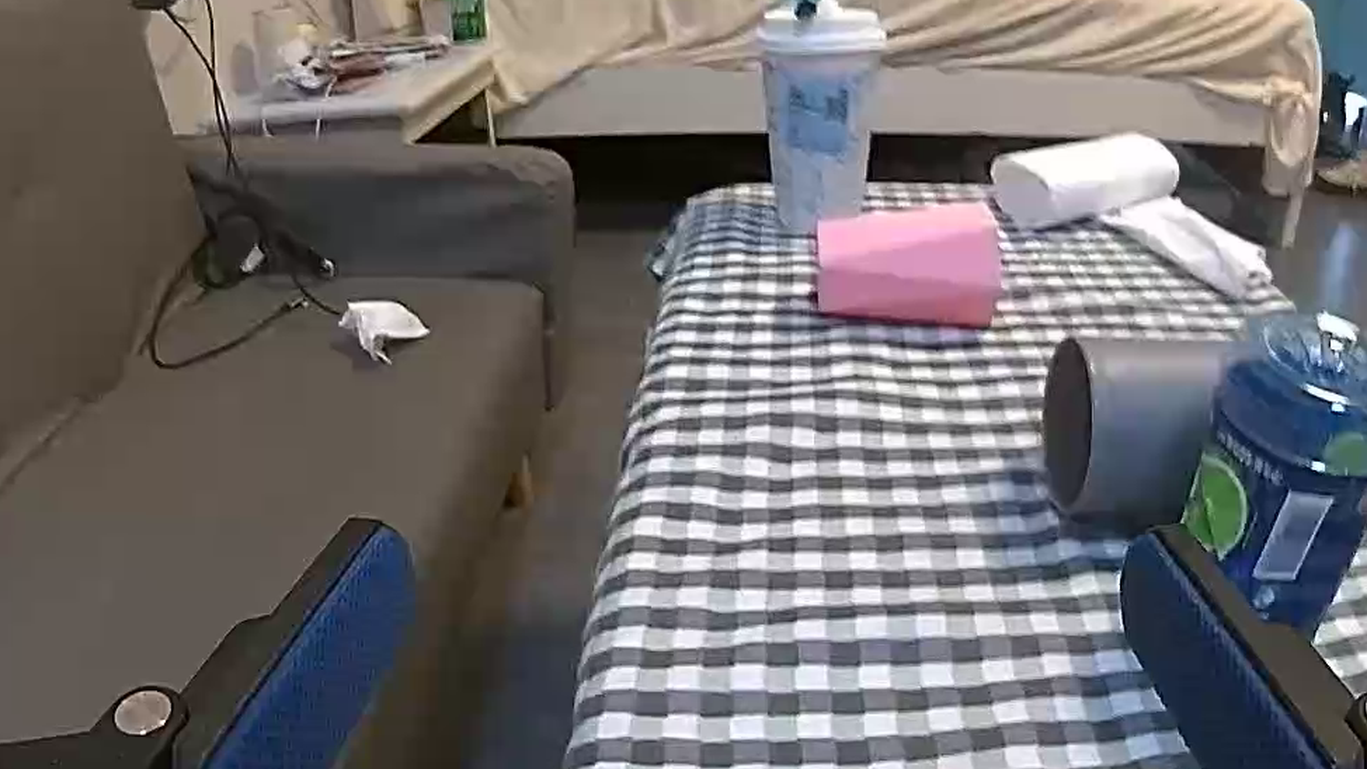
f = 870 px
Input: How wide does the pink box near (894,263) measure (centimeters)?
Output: 5.8 cm
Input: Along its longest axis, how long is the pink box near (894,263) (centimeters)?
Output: 9.5 cm
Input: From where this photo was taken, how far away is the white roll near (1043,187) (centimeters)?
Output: 57.5 cm
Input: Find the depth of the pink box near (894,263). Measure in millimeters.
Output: 446 mm
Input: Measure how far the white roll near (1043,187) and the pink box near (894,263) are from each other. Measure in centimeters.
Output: 18.8 cm
